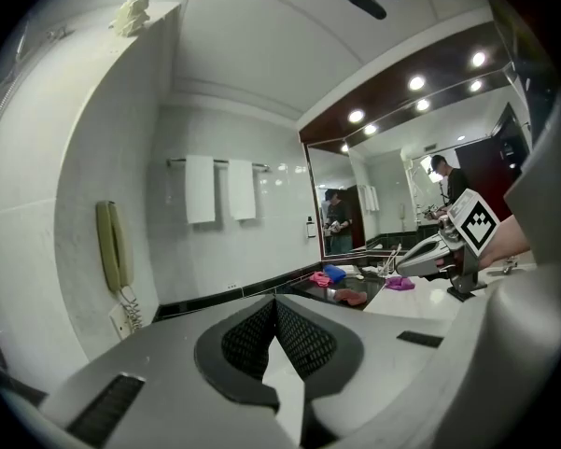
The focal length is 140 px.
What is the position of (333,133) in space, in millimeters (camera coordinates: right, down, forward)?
(469, -786, 1068)

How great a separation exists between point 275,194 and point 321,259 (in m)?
0.66

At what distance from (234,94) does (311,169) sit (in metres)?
0.83

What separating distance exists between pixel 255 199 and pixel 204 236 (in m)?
0.38

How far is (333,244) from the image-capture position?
1.15m

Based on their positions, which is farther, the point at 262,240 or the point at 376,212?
the point at 376,212

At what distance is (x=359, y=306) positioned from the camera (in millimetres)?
564

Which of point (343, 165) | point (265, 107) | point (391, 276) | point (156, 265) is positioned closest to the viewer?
point (156, 265)

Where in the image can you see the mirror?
[360,205]

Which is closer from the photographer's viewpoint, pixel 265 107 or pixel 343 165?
pixel 265 107

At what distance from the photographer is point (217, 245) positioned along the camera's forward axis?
71.2cm

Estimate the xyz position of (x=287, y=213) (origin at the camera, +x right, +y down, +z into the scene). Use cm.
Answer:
(4.6, -8.0, 99.5)

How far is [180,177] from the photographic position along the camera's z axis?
2.052 feet

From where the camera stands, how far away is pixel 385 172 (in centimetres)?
185.5

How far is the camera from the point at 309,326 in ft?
0.23

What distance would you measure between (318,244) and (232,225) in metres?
0.72

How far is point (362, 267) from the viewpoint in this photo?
1048 mm

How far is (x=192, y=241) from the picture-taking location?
64.3 centimetres
